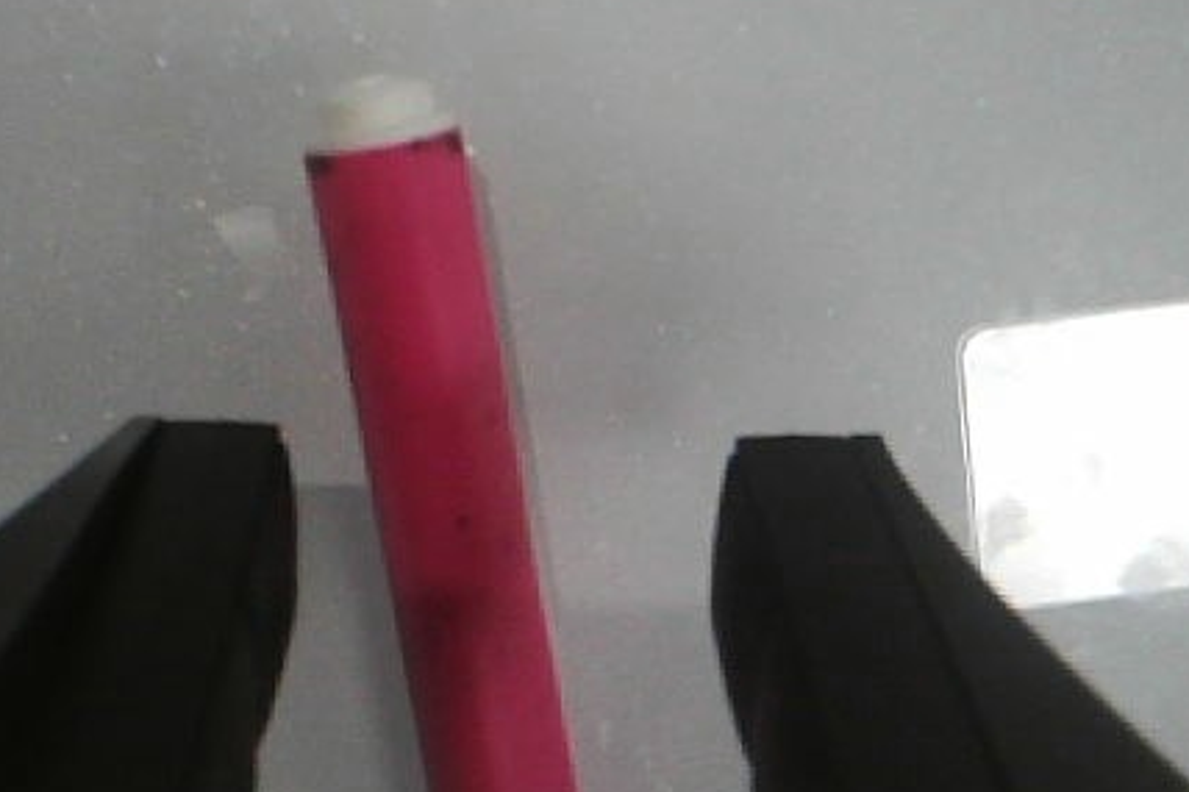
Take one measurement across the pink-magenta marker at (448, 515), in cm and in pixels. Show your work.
Actual size ≈ 1.4 cm
Endpoints: (381, 529), (523, 501)
Size in pixels = √((523 - 381)² + (529 - 501)²) = 145 px
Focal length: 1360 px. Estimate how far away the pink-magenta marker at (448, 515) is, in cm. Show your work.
Distance from the camera = focal length · actual size / size in pixels = 1360 · 1.4 / 145 = 13.1 cm
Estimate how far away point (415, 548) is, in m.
0.136
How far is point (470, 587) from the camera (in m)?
0.136
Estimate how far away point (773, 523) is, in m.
0.100
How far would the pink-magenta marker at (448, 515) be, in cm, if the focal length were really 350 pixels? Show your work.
Distance from the camera = focal length · actual size / size in pixels = 350 · 1.4 / 145 = 3.4 cm
